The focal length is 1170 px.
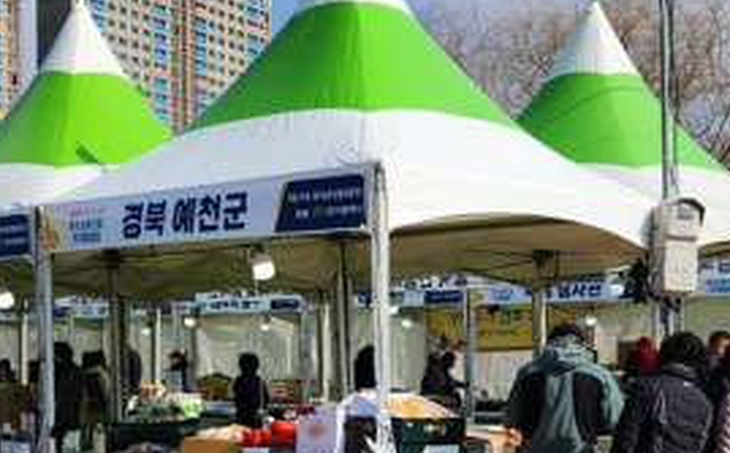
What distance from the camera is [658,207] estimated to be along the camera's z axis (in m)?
8.76

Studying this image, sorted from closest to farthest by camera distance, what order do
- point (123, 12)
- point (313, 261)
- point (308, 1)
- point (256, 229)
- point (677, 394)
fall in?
1. point (677, 394)
2. point (256, 229)
3. point (308, 1)
4. point (313, 261)
5. point (123, 12)

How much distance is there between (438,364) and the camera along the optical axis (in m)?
14.1

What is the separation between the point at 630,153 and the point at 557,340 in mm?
7134

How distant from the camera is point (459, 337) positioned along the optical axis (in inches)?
986

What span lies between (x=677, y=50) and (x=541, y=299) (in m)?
18.4

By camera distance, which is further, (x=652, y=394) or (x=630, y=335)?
(x=630, y=335)

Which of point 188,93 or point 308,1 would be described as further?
point 188,93

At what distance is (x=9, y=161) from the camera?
1091cm

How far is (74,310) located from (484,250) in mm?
16333

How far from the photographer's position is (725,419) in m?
5.83

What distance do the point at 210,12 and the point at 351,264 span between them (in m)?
33.5

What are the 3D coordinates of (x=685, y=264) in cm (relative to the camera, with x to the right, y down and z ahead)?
(235, 28, 865)

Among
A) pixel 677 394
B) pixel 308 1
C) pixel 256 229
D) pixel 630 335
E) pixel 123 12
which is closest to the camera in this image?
pixel 677 394

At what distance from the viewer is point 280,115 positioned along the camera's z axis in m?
8.21

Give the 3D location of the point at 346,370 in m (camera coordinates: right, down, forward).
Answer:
(-0.18, 1.36, 11.01)

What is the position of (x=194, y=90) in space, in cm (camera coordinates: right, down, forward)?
(-622, -490, 4315)

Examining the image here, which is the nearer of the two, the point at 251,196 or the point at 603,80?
the point at 251,196

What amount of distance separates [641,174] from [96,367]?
6134 mm

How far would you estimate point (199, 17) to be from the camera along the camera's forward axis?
141 feet

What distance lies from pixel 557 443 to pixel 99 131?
22.2ft

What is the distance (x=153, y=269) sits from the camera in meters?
13.5

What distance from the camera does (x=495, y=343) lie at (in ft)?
76.8
